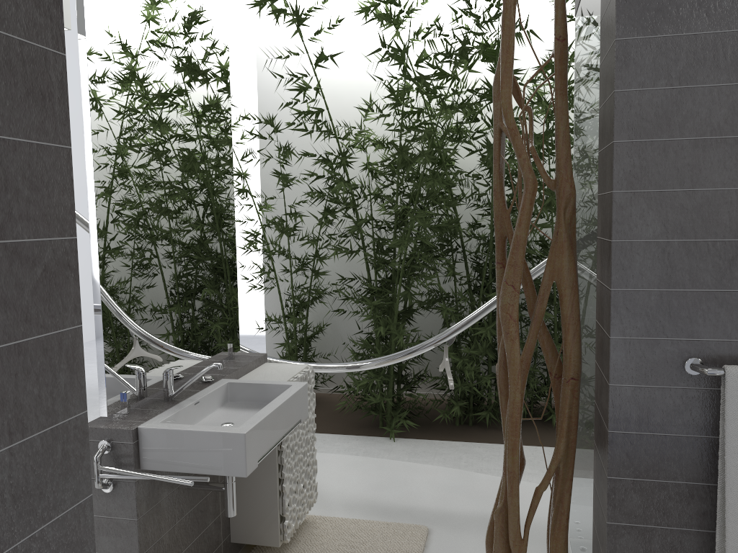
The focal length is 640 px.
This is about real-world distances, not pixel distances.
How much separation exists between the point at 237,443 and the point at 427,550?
1334 mm

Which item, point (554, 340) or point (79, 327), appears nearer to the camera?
point (79, 327)

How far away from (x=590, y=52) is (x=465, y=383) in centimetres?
349

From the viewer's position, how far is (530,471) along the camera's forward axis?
420 cm

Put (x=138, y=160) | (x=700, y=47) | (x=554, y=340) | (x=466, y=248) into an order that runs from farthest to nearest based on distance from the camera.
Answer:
(x=466, y=248) > (x=554, y=340) > (x=138, y=160) > (x=700, y=47)

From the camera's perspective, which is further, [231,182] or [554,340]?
[554,340]

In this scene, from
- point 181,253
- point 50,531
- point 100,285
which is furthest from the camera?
point 181,253

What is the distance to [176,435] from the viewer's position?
2.12 m

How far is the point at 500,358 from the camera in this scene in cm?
203

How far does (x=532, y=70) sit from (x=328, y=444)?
3.64 m

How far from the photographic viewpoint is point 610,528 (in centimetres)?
181

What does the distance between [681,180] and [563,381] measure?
66cm

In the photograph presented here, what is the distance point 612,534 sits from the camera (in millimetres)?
1813

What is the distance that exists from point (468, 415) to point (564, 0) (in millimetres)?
3977

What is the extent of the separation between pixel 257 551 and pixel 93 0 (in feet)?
7.75

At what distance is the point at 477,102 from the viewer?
503cm

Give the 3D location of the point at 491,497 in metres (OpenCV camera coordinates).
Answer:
(0.67, 1.21, 3.50)

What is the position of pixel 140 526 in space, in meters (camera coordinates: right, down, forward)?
(-0.78, 0.85, 2.17)

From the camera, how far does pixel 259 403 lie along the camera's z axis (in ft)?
8.84

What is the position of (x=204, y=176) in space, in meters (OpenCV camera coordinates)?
(-0.74, -0.45, 2.88)

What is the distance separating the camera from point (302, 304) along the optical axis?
18.9 ft

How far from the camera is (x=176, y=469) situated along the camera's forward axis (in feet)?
6.99

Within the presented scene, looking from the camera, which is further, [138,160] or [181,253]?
[181,253]
